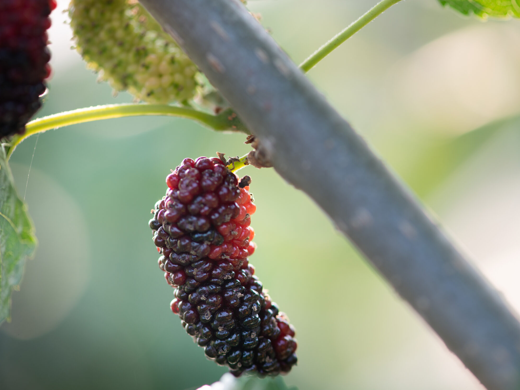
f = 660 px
camera-to-mulberry fruit at (220, 270) distance (cm): 8.1
camera-to-green stem at (129, 110) distance (cm): 8.3
camera-to-pixel (270, 126) distance (cm): 5.9
camera-to-pixel (25, 16) distance (cm): 6.1
camera-to-pixel (39, 16) distance (cm): 6.2
camera-to-pixel (231, 281) distance (cm): 8.2
true distance the green stem at (129, 110) to the mulberry fruit at (220, 270) (cm): 2.3
